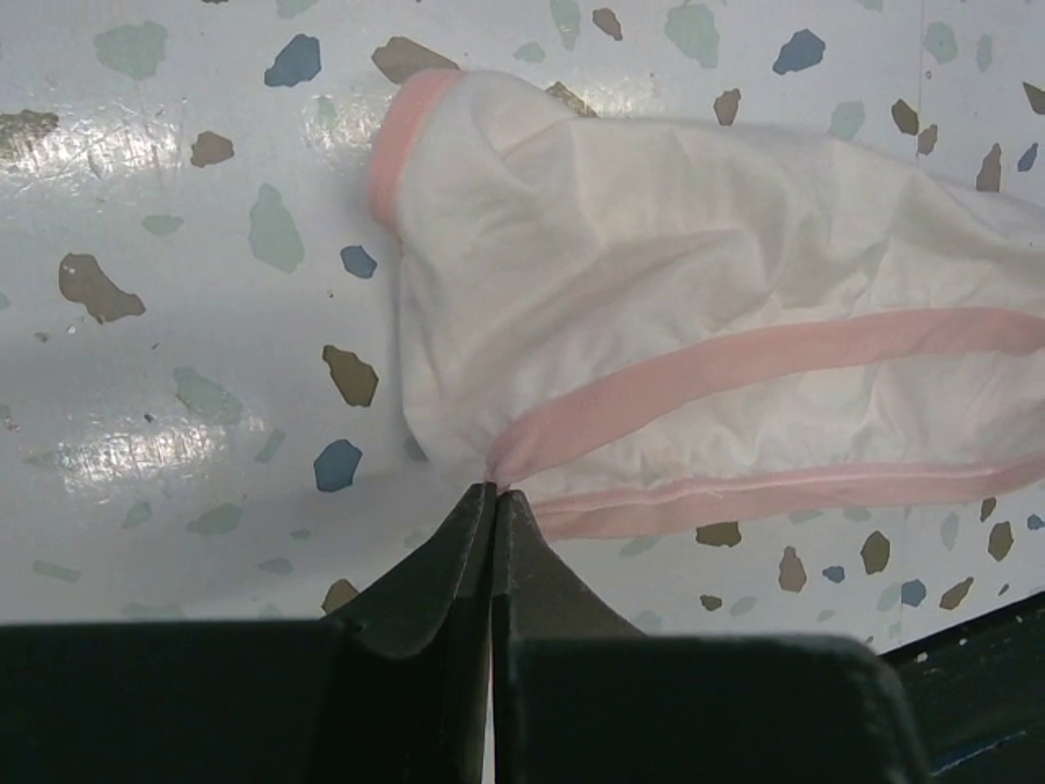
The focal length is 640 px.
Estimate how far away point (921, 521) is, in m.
0.257
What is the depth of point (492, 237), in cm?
16.6
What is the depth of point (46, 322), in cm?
14.9
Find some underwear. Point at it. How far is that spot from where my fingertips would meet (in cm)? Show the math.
Where the fingertips would meet: at (497, 502), depth ≈ 14.8 cm
Underwear: at (701, 276), depth ≈ 18.1 cm
Ahead = object depth − fingertip depth = 18.1 − 14.8 = 3.3 cm
Right of the fingertips ≈ 5.6 cm
Down from the fingertips ≈ -5.9 cm
Total distance = √(ahead² + right² + down²) = √(3.3² + 5.6² + (-5.9)²) = 8.8 cm
